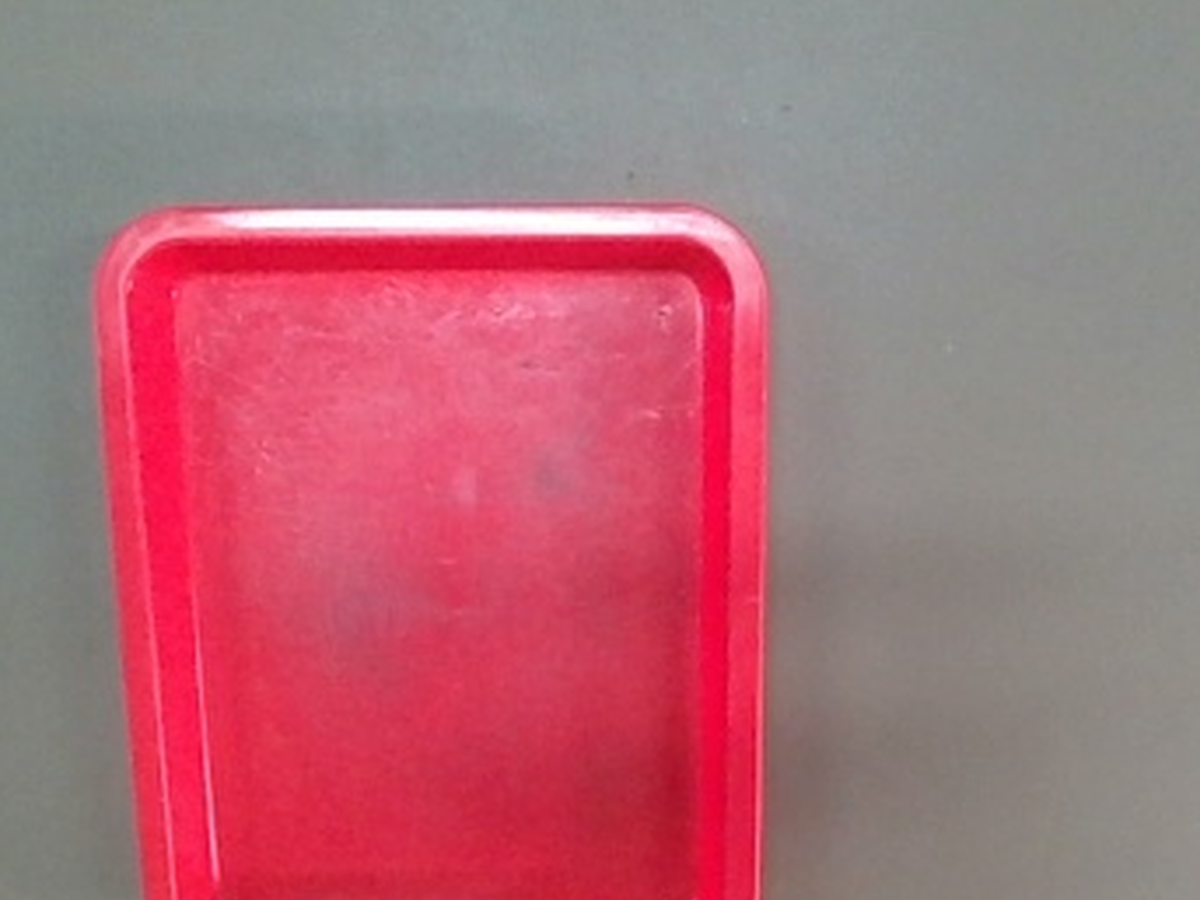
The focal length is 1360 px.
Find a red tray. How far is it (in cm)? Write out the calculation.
Pixel: (439, 450)
Edges: (119, 604), (759, 598)
Apparent span = √((759 - 119)² + (604 - 598)²) = 640 px
Actual span ≈ 26.4 cm
Distance = focal length · actual span / apparent span = 1360 · 26.4 / 640 = 56.1 cm
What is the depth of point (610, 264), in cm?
54.9
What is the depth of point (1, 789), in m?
0.600
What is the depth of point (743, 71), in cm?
54.2
